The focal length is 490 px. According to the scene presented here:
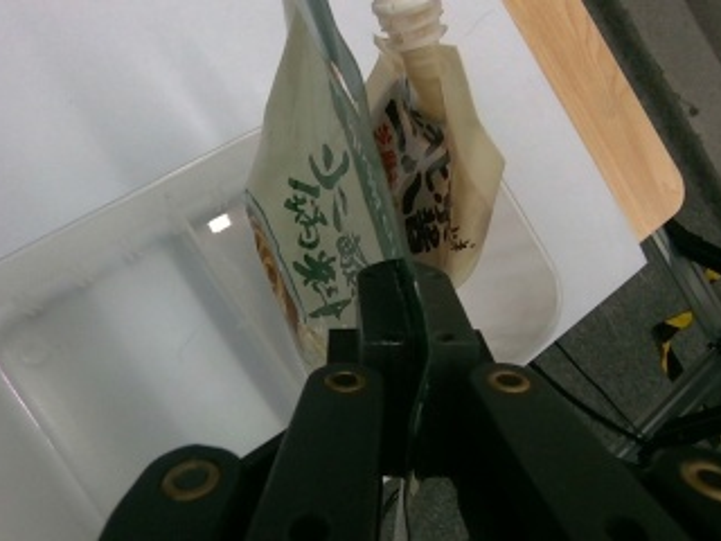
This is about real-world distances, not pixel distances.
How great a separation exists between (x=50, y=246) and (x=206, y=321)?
81 mm

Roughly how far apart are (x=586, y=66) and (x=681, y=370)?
105.4cm

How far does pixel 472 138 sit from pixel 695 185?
1378 millimetres

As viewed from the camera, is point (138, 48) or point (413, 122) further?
point (138, 48)

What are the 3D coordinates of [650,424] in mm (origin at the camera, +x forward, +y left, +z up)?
(1098, -651, -347)

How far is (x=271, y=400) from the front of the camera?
256mm

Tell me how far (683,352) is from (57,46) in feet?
4.396

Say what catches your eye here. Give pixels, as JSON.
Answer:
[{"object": "cream spouted pouch", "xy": [332, 222]}, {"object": "clear plastic bin", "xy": [59, 339]}]

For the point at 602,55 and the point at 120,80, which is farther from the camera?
the point at 602,55

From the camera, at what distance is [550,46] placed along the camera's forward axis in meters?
0.367

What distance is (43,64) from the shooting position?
243 millimetres

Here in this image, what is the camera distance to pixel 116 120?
250mm

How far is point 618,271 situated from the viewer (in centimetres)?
33.9

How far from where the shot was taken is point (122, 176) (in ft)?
0.812

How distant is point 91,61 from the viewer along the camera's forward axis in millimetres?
249

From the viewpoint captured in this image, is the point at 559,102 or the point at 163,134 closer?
the point at 163,134

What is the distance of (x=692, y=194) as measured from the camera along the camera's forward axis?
4.009 ft

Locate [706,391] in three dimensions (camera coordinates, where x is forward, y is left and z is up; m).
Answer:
(1.139, -0.807, -0.282)
